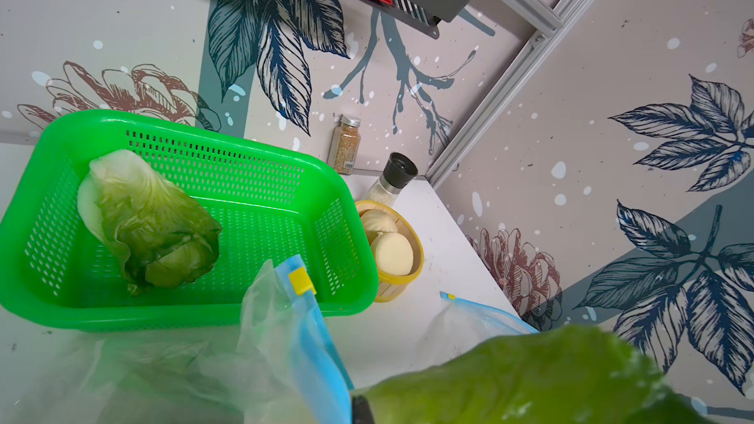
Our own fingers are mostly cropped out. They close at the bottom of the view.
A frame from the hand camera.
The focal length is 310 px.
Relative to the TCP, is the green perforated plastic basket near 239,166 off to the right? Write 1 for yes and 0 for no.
0

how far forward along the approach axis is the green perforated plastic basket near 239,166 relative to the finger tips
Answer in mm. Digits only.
404

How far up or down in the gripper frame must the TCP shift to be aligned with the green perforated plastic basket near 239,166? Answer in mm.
down 37

